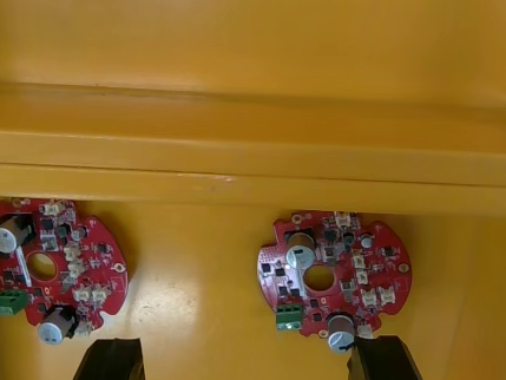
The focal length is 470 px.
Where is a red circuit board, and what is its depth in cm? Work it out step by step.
Pixel: (367, 277)
Endpoints: (258, 274), (411, 274)
Span in the image = 411 - 258 = 153 px
True span ~ 9.1 cm
Distance from the camera = focal length * true span / span in the image = 470 * 9.1 / 153 = 28.0 cm
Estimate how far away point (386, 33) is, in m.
0.244
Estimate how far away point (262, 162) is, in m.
0.198
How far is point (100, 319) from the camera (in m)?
0.283
